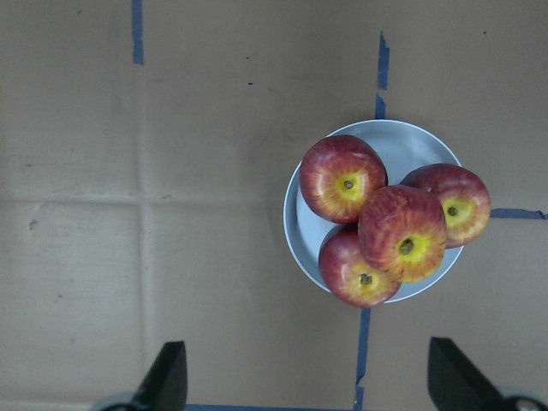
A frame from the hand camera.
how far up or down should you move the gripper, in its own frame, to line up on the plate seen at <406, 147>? 3.7 inches up
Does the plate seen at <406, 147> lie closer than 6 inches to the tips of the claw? No
